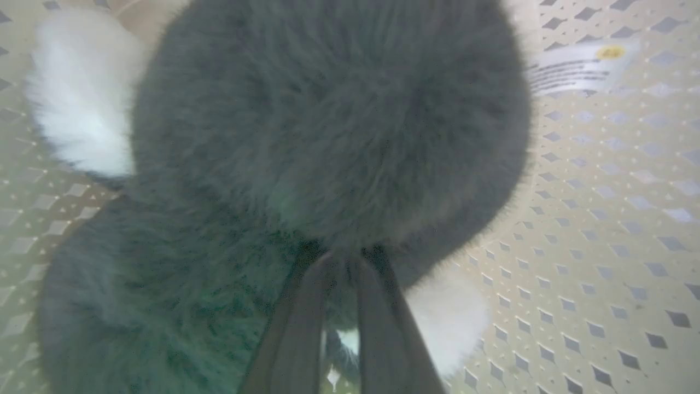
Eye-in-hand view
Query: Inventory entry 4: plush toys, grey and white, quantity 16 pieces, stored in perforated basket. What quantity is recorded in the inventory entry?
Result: The recorded quantity is 16 pieces.
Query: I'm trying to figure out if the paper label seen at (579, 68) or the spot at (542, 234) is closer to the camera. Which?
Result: The paper label seen at (579, 68) is closest.
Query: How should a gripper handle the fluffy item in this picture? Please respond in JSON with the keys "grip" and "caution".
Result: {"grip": "Close gently but securely around a soft part of the body", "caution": "Avoid pulling on the fur or the attached tag"}
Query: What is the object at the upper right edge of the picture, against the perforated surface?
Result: A white tag with printed text
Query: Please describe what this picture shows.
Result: A gripper is positioned over a fluffy dark grey and white item, apparently a plush toy, which rests in a light-coloured container with a pattern of small holes.
